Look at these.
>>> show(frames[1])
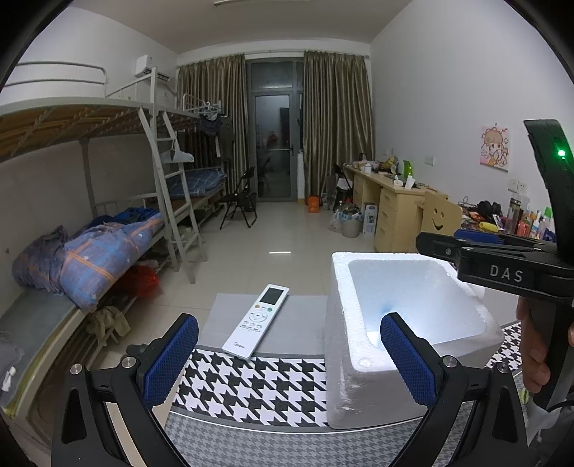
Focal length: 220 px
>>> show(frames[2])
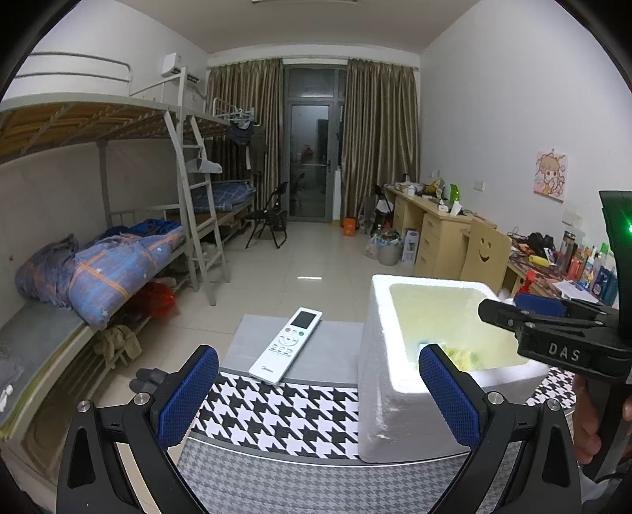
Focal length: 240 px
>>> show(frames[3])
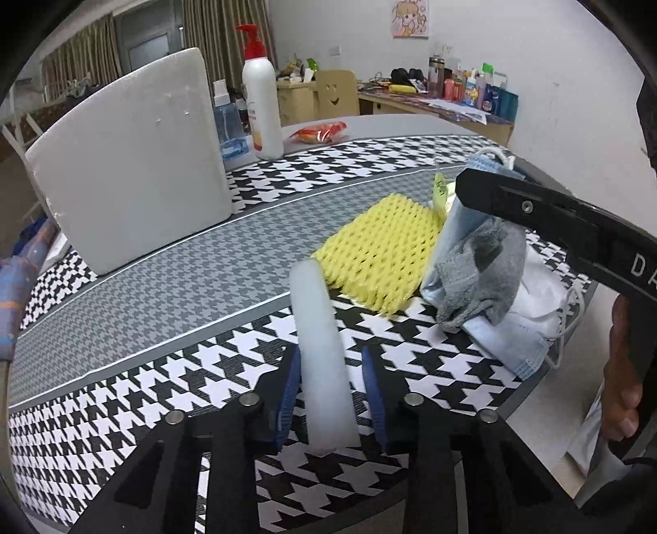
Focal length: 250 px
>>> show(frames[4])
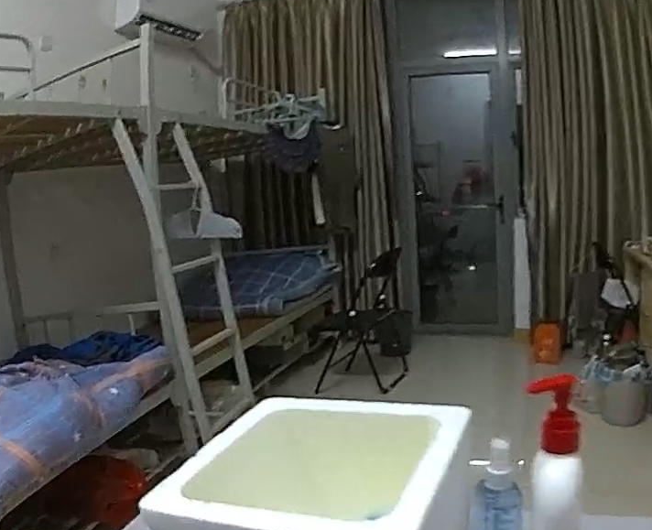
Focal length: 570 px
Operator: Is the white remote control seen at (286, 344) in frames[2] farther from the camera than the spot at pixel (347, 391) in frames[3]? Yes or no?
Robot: yes
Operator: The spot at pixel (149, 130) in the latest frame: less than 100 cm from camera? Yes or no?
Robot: no
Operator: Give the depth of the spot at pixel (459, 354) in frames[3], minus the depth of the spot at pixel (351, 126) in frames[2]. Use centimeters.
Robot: -295.4
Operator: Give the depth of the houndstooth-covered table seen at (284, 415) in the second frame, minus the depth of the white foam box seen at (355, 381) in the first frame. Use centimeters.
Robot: 14.1
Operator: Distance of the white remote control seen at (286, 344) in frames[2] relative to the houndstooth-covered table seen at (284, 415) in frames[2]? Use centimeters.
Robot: 12.5
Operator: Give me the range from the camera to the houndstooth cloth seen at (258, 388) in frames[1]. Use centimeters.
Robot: 27.0
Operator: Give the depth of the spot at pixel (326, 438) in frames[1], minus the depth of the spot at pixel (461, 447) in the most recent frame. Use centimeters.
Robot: -15.5
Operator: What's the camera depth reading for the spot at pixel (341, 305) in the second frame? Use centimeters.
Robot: 186.9
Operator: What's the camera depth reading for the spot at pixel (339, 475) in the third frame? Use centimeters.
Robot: 9.1
